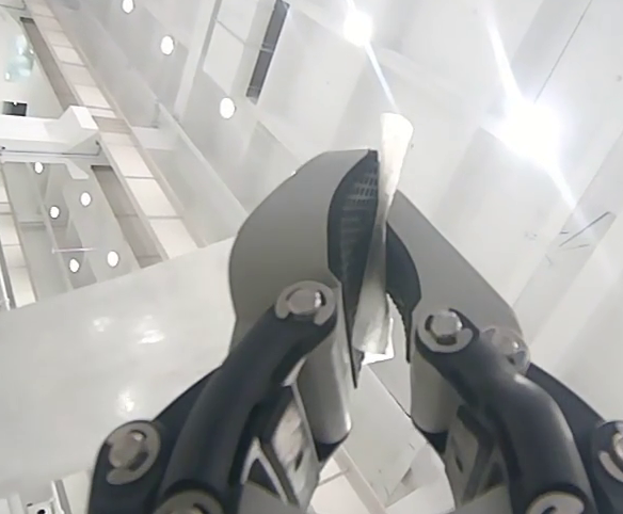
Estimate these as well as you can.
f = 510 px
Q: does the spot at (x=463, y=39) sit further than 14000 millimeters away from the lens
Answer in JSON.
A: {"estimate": false}
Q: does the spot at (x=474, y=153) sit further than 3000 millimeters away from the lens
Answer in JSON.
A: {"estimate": true}
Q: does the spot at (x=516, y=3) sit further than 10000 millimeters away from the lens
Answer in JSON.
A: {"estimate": false}
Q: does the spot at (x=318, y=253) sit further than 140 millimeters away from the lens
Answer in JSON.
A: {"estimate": false}
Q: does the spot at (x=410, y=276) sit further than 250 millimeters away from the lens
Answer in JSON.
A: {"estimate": false}
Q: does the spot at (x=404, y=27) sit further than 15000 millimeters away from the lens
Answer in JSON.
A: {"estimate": false}
